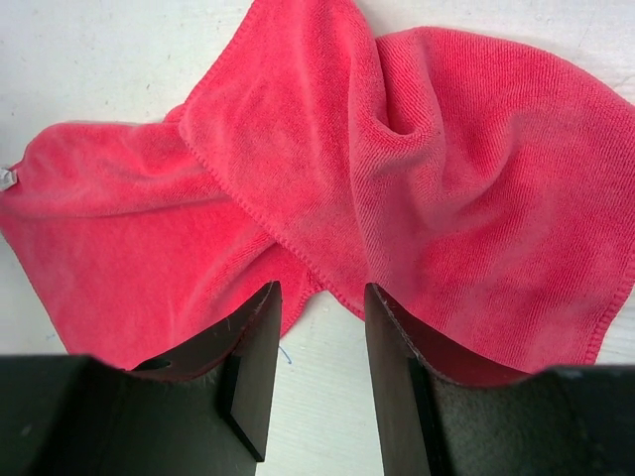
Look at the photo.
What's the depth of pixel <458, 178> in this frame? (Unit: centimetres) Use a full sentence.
Pixel <458, 178> sits 18.2 centimetres from the camera.

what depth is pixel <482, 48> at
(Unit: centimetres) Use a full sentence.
From the viewpoint of this photo, pixel <482, 48> is 17.6 centimetres away.

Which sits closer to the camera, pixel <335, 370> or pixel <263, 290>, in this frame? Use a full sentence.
Looking at pixel <335, 370> and pixel <263, 290>, what sits nearer the lens is pixel <263, 290>.

